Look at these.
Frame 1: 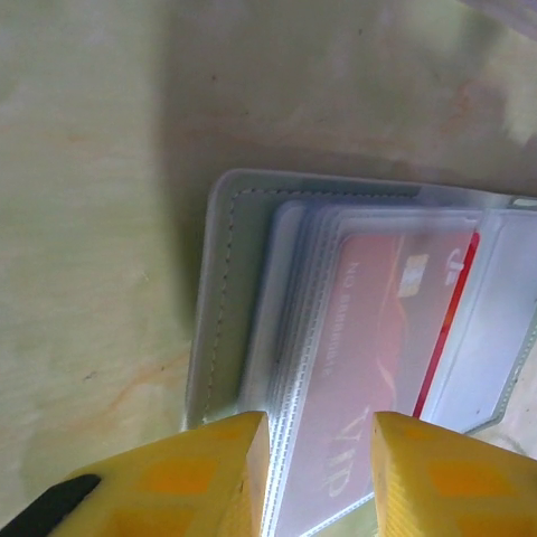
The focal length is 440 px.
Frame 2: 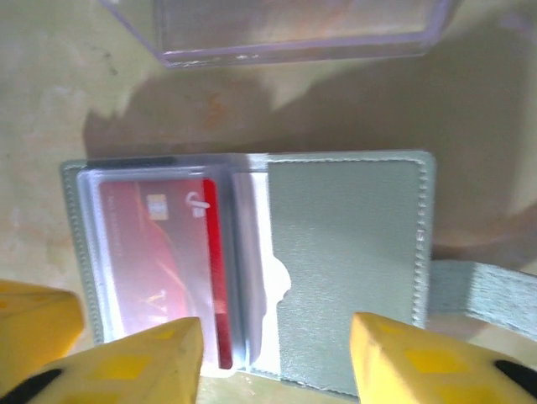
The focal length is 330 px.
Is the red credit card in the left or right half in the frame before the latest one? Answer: Right
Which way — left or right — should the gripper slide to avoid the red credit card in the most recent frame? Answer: Right
